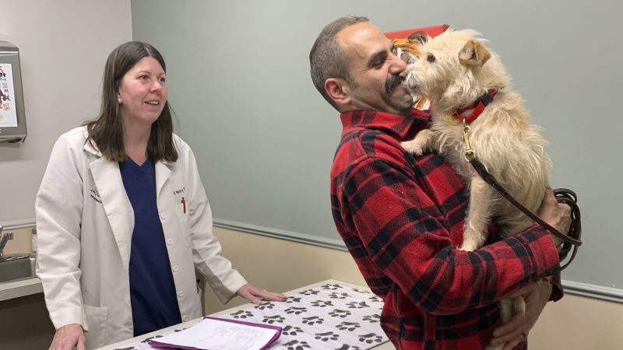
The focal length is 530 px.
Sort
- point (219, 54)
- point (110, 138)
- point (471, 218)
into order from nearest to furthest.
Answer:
point (471, 218) < point (110, 138) < point (219, 54)

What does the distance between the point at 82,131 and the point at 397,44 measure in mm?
1262

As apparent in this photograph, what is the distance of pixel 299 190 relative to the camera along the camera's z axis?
253 centimetres

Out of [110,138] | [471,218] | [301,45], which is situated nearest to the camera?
[471,218]

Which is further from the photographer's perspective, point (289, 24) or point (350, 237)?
point (289, 24)

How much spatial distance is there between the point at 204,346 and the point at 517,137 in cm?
106

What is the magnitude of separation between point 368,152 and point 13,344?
2.43 m

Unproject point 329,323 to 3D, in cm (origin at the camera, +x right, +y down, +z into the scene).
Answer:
(6, 51, 184)

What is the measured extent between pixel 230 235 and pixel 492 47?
1.70 meters

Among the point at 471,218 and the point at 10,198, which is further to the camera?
the point at 10,198

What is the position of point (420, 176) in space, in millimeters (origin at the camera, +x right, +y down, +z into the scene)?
(238, 3, 1156)

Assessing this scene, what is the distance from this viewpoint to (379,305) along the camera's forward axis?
203 cm

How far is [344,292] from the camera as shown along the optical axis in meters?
2.20

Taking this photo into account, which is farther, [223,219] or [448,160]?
[223,219]

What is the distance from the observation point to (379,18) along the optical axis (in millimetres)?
2162

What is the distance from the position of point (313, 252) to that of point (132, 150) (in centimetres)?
93

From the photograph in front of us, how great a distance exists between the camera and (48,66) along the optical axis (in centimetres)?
316

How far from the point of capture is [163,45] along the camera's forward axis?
3252mm

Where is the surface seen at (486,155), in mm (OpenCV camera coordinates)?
(389, -44, 1185)

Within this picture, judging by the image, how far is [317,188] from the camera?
96.4 inches

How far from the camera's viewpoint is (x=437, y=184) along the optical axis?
1189 mm

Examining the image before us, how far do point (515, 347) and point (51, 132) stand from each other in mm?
2900

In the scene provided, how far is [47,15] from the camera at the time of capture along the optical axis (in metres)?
3.13
